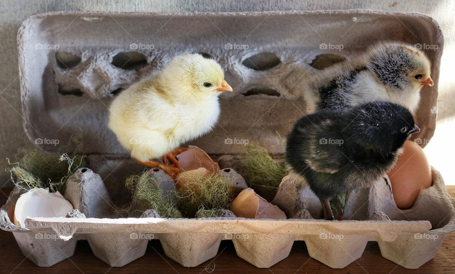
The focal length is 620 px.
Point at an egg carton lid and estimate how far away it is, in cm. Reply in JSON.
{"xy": [213, 38], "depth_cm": 44.7}
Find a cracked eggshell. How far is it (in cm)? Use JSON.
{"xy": [40, 205], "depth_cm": 41.8}
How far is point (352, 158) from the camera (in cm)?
37.7
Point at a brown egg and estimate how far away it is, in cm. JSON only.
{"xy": [410, 175], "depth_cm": 42.7}
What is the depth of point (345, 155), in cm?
37.6
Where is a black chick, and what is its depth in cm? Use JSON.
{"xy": [347, 147], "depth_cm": 37.4}
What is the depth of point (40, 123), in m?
0.46
